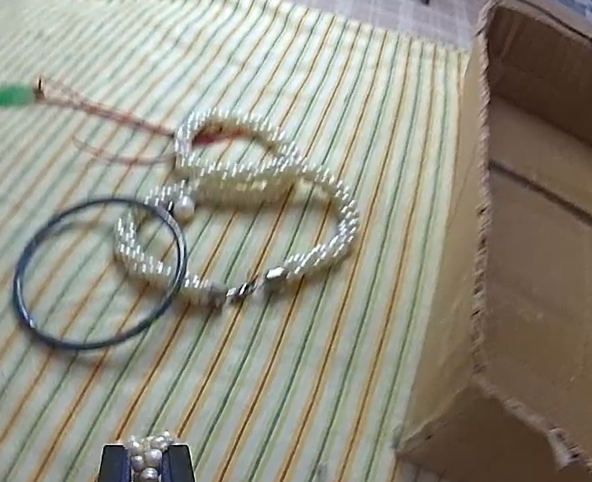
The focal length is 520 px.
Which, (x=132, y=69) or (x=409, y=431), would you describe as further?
(x=132, y=69)

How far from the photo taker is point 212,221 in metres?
0.216

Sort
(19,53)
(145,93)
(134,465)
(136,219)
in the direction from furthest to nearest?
(19,53) > (145,93) > (136,219) > (134,465)

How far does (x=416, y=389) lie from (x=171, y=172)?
14.1 centimetres

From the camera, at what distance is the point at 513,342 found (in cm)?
20.0

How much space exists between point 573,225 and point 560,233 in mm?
15

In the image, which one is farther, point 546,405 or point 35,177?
point 35,177

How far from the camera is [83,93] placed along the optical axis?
26.1cm

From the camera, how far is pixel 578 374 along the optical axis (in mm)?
195

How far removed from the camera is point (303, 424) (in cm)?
16.9

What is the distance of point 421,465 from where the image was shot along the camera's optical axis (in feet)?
0.542

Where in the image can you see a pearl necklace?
(264, 206)

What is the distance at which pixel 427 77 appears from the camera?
0.319 meters

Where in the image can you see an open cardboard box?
(591,290)

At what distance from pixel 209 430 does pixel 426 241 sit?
0.127 m

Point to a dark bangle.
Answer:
(98, 272)

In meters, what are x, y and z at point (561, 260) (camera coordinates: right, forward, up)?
(0.135, 0.236, -0.004)

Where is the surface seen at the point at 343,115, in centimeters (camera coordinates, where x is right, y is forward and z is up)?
(2.7, 27.3, 6.7)

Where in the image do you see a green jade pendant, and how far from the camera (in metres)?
(12, 97), 0.255 metres

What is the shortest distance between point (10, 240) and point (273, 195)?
11.5cm

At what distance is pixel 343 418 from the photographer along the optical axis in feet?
0.568
